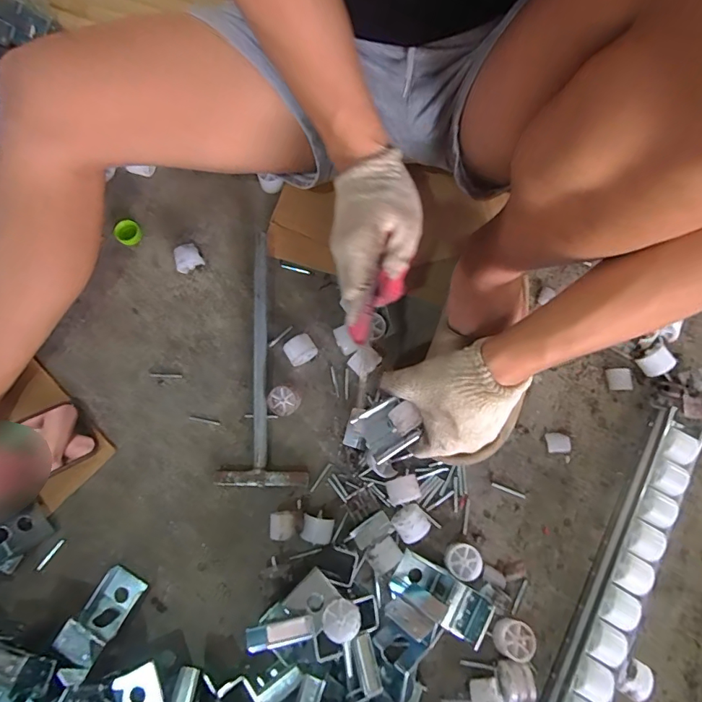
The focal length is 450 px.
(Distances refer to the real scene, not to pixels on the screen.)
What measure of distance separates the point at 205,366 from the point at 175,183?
25.6 centimetres

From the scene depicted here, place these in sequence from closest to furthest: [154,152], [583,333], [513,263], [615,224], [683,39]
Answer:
[683,39], [615,224], [583,333], [513,263], [154,152]

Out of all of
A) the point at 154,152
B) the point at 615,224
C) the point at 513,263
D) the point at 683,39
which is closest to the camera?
the point at 683,39

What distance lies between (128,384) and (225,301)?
0.502ft

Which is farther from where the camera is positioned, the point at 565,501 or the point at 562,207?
the point at 565,501

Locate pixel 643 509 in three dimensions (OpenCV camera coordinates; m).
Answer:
(0.304, 0.165, 0.478)

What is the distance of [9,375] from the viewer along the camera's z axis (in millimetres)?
489

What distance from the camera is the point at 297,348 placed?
1.680ft

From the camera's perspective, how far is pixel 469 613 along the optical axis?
17.80 inches

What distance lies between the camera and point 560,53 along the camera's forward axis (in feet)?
0.77

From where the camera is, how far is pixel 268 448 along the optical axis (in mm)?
514

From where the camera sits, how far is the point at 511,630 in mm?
459

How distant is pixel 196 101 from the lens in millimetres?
449

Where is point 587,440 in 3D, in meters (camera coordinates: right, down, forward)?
(0.276, 0.105, 0.531)

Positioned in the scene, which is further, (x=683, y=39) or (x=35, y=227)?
(x=35, y=227)

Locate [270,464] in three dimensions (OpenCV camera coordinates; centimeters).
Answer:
(-9.2, 13.0, 50.9)

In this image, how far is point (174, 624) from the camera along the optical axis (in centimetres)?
47.4

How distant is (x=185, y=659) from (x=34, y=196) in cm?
49.4

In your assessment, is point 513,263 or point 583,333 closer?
point 583,333

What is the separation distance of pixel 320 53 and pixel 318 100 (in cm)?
3.3

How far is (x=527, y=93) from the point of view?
278mm

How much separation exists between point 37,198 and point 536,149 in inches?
17.65

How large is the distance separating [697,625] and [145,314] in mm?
706
